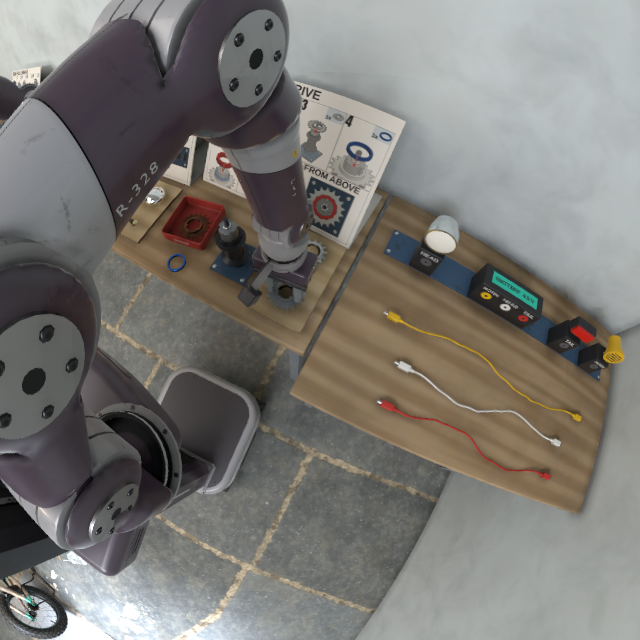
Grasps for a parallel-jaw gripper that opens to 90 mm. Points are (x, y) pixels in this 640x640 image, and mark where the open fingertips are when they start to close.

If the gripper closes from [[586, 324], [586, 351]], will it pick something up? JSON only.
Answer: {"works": true}

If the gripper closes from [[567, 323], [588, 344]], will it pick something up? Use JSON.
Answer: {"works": true}

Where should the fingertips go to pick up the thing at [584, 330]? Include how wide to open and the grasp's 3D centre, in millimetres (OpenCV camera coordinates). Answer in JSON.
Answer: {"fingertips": [[568, 317], [588, 345]], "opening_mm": 89, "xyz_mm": [598, 28, 559]}

